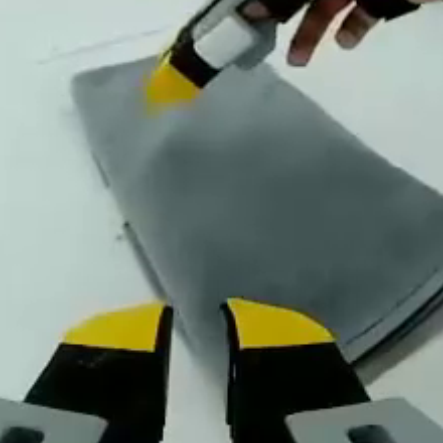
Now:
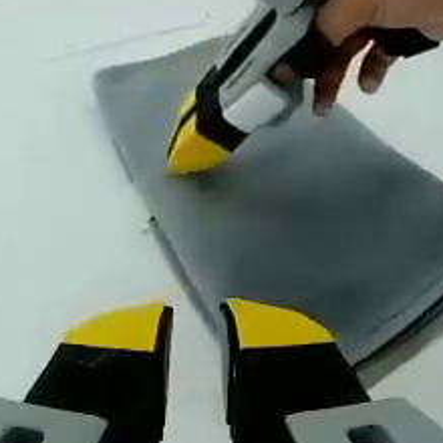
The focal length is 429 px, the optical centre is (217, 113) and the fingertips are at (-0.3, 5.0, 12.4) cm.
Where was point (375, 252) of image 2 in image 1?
[355, 257]
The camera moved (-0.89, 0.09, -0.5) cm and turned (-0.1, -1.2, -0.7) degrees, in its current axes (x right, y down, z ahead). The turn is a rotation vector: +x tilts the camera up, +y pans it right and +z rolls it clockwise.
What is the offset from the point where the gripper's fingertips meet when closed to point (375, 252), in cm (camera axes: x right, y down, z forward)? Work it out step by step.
In image 1: (355, 257)
Lens distortion: too large to triangulate
Estimated depth ≈ 22.4 cm
Right of the camera ≈ 9.0 cm
Down from the camera ≈ 7.9 cm
Offset = (right, down, depth) - fingertips = (9.0, 7.9, 22.4) - (-0.3, 5.0, 12.4) = (9.3, 2.9, 10.0) cm
Between the fingers? no
